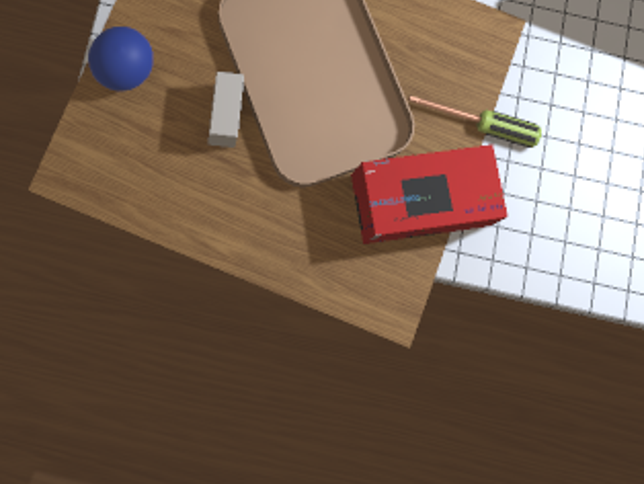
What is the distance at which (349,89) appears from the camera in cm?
108.7

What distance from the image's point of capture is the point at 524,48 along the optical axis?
112.5 centimetres

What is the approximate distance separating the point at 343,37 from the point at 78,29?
849 millimetres

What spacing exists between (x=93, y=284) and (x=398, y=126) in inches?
32.39

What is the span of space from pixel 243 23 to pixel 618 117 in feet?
1.366

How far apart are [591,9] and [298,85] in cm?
34.0

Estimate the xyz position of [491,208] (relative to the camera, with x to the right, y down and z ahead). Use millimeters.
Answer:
(165, -34, 1025)

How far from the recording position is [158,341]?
68.42 inches

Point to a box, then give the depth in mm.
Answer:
(226, 109), 1017 mm

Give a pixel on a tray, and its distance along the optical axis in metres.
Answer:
[314, 72], 1.084 metres

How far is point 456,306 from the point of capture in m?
1.819

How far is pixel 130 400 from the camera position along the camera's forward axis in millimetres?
1718

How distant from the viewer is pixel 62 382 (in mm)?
1706

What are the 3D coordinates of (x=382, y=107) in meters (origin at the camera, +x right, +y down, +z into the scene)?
(0.064, -0.143, 1.089)

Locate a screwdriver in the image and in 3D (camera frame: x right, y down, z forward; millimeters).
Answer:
[495,124], at (180, -123, 1082)

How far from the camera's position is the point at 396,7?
111.0cm

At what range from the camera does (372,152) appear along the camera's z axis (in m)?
1.081
